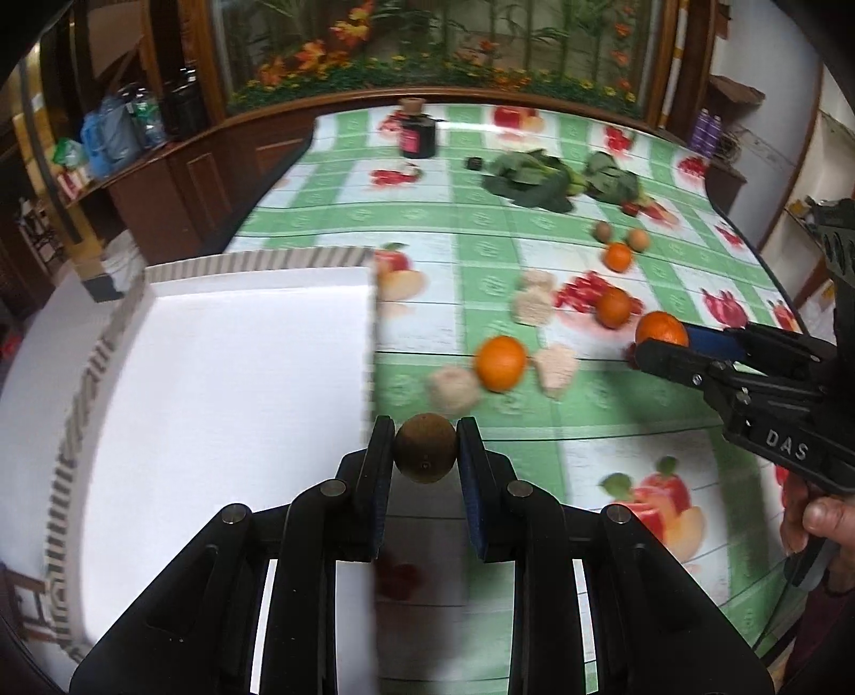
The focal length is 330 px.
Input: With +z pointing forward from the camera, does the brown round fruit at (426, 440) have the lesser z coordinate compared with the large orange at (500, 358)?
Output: yes
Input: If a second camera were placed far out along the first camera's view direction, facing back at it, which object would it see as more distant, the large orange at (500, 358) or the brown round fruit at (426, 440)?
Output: the brown round fruit
